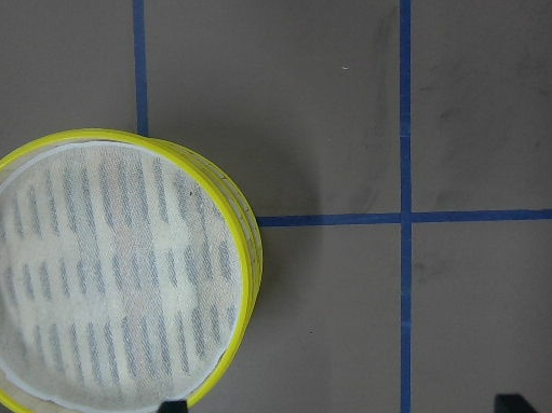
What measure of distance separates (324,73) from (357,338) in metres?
0.251

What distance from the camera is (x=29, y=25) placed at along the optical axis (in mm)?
466

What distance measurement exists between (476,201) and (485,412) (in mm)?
210

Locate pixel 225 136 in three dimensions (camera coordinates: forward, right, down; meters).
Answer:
(0.468, -0.047, -0.065)

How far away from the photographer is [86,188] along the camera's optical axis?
0.385 meters

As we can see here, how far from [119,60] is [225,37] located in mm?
98

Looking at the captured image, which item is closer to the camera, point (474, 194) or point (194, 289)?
point (194, 289)

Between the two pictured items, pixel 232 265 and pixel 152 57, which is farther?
pixel 152 57

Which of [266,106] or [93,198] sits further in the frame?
[266,106]

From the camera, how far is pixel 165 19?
46.2 centimetres

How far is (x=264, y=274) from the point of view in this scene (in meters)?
0.475

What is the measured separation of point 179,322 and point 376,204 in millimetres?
207

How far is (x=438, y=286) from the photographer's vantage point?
0.471 m

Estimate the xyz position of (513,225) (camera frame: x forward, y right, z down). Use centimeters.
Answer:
(46.5, 22.5, 1.8)

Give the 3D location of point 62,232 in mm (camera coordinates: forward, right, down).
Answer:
(390, -163, 20)

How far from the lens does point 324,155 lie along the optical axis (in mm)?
466

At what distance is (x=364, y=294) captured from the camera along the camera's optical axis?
0.474 m

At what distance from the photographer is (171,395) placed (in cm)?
39.0

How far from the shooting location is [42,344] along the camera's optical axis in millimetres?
396

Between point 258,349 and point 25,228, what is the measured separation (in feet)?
0.757

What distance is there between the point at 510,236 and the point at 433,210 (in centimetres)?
7.8
